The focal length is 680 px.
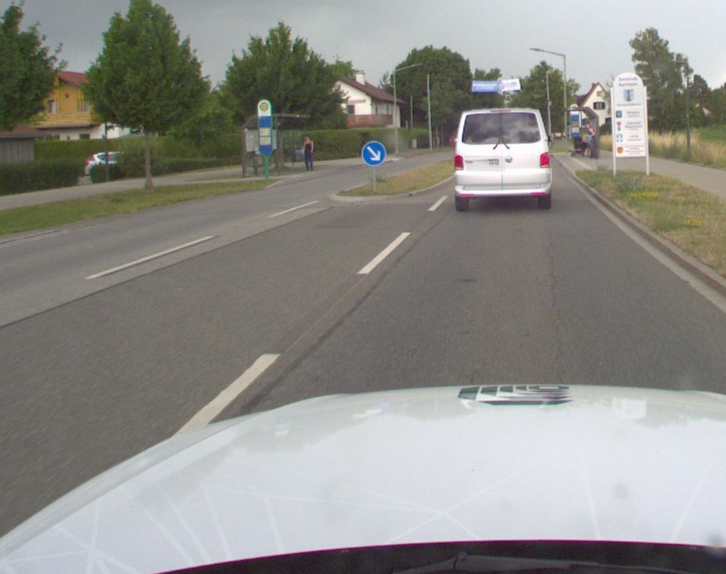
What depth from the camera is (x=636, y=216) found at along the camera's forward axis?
9.25 meters

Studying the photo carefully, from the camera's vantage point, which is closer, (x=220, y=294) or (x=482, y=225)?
(x=220, y=294)

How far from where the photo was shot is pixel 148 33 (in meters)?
23.5

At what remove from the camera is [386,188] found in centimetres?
1755

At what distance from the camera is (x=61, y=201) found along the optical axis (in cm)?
2377

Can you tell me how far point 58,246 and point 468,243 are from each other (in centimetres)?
685

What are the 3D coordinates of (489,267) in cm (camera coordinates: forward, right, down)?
(765, 144, -19)

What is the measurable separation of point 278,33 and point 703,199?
2619 cm

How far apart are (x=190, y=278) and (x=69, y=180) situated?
24487 mm

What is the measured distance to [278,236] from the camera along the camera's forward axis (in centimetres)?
1095

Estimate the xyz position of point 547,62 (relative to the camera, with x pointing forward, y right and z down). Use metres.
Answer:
(71.33, 20.56, -24.35)

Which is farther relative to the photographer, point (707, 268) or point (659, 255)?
point (659, 255)

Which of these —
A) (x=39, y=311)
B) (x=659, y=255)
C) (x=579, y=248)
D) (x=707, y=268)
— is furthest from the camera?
(x=579, y=248)

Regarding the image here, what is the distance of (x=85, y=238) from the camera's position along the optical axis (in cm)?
1290

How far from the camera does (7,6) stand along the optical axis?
59.3 ft

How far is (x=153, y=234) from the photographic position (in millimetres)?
12632

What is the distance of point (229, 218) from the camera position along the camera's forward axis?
1434 centimetres

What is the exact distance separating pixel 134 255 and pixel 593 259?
6.20 meters

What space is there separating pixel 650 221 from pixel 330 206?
24.6ft

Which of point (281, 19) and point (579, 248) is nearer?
point (579, 248)

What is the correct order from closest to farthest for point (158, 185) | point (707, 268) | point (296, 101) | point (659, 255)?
point (707, 268)
point (659, 255)
point (158, 185)
point (296, 101)

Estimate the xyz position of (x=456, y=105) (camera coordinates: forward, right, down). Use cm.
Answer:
(6786, 966, -1808)

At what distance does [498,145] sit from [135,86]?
1500cm
